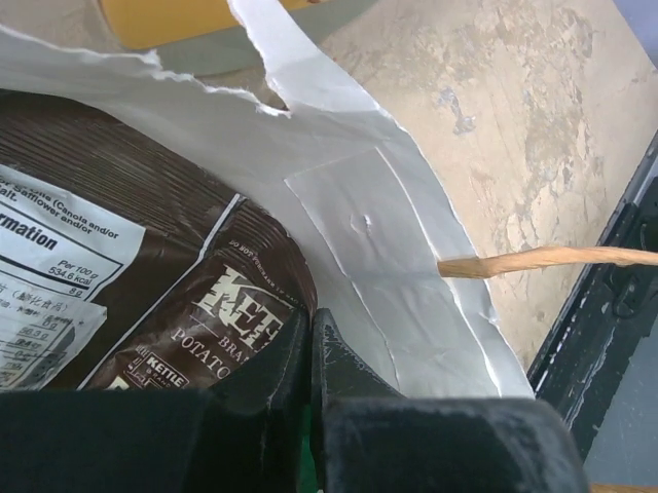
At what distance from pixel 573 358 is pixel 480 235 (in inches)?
7.92

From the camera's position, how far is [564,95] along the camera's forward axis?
0.516 metres

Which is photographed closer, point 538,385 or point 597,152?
point 538,385

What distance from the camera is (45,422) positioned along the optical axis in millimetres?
32

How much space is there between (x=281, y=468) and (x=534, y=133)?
528 mm

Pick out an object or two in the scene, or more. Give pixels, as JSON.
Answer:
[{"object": "dark brown Kettle chip packet", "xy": [154, 256]}]

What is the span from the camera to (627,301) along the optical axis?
1.714 ft

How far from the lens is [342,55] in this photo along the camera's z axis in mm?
392

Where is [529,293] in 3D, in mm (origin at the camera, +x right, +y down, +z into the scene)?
(231, 51, 468)

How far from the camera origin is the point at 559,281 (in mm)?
488

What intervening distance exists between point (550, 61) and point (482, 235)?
0.262m

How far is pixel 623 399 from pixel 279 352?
0.587 meters

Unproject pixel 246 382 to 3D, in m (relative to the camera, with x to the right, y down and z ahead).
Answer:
(-0.018, 0.027, 0.081)

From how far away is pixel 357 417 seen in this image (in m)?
0.032

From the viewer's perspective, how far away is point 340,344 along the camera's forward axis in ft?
0.348

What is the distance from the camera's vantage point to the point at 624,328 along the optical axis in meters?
0.519

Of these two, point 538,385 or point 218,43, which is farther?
point 538,385
